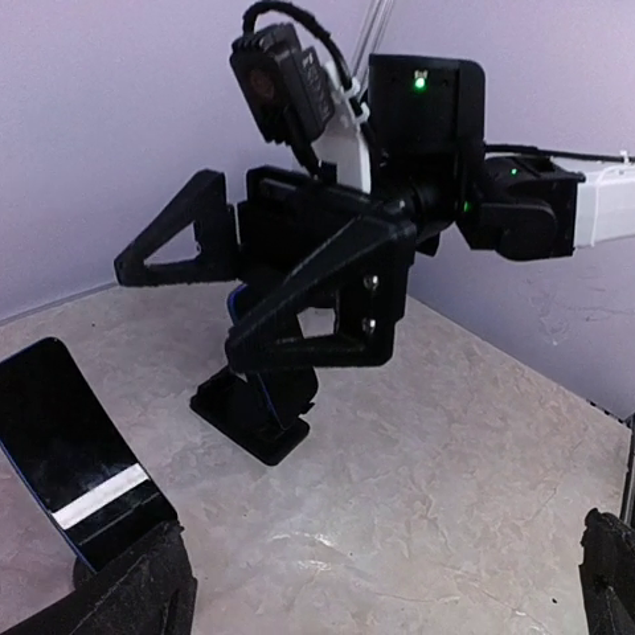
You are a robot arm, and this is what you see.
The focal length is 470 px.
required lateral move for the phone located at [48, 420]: left
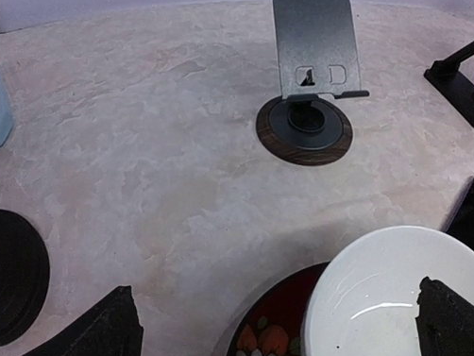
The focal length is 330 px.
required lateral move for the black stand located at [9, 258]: left
